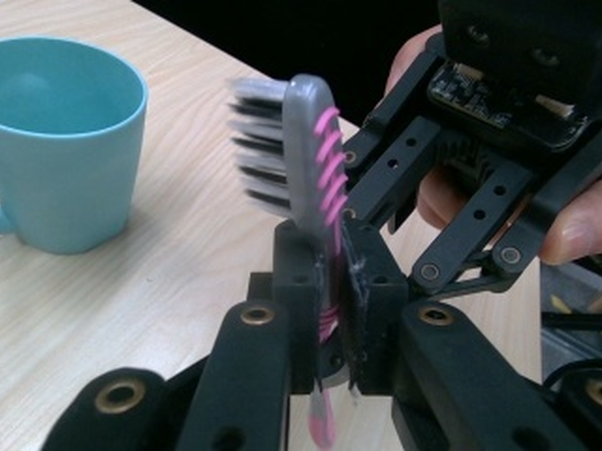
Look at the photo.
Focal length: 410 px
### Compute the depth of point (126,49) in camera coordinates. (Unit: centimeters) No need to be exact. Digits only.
41

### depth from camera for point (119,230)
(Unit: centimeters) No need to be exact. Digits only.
27

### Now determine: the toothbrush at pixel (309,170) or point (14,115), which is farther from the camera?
point (14,115)

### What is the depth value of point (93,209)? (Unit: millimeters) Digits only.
227

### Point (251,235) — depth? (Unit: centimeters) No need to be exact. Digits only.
31

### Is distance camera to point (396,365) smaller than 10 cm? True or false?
true

